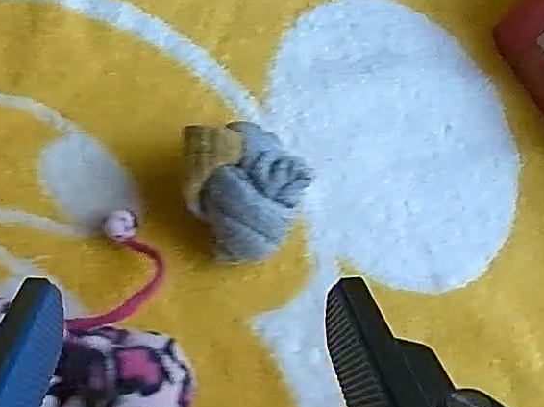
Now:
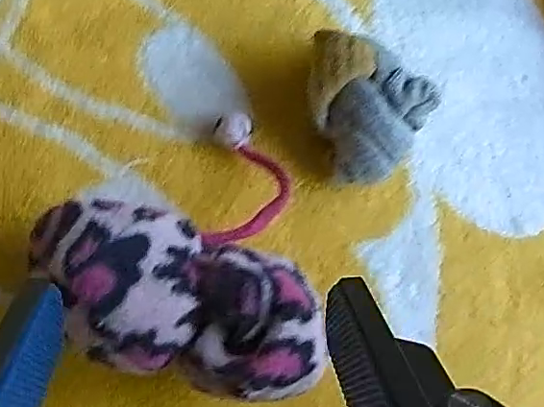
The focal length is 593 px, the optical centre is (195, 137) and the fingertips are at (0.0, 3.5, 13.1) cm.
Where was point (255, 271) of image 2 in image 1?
[104, 352]
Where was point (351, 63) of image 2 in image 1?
[214, 154]
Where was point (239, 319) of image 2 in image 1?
[90, 392]
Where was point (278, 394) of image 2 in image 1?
out of view
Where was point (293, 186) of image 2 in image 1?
[174, 270]
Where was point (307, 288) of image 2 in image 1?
[168, 362]
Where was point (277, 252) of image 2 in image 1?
[153, 331]
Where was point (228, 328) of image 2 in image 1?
[85, 399]
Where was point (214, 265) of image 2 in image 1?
[77, 346]
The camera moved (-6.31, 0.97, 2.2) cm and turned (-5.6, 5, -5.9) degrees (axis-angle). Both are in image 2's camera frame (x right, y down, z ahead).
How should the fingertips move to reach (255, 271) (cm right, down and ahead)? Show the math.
Same point in image 1: (104, 352)
Lens distortion: noticeable, but triangulation still works here
Without the rotation = (104, 352) rotated by (5.6, -5, 5.9) degrees = (35, 279)
Shift in x = 35 - 255 = -220 px
Pixels from centre = 35 - 195 = -160 px
Depth = (focal length * move right - pixels from centre * move ahead) / shift = (593 * (-6.31) - (-160) * 2.2) / (-220) = (-3741.83 - (-352)) / (-220) = -3389.83 / (-220) = 15.4 cm
Right of the camera = (x - centre x) * depth / focal length = (255 - 195) * 15.4 / 593 = 1.6 cm
Down from the camera = (y - centre y) * depth / focal length = (271 - 137) * 15.4 / 593 = 3.5 cm
Offset = (right, down, depth) - fingertips = (1.6, 3.5, 15.4) - (0.0, 3.5, 13.1) = (1.6, 0.0, 2.3) cm
Between the fingers? no
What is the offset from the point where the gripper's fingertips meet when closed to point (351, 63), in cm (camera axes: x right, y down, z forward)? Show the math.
Same point in image 1: (214, 154)
Lens distortion: small
Without the rotation = (214, 154) rotated by (5.6, -5, 5.9) degrees = (163, 95)
Shift in x = 163 - 351 = -188 px
Pixels from centre = 163 - 195 = -32 px
Depth = (focal length * move right - pixels from centre * move ahead) / shift = (593 * (-6.31) - (-32) * 2.2) / (-188) = (-3741.83 - (-70.4)) / (-188) = -3671.43 / (-188) = 19.5 cm
Right of the camera: about 5.3 cm
Down from the camera: about -2.5 cm
Offset = (right, down, depth) - fingertips = (5.3, -2.5, 19.5) - (0.0, 3.5, 13.1) = (5.3, -6.0, 6.4) cm
Between the fingers? no
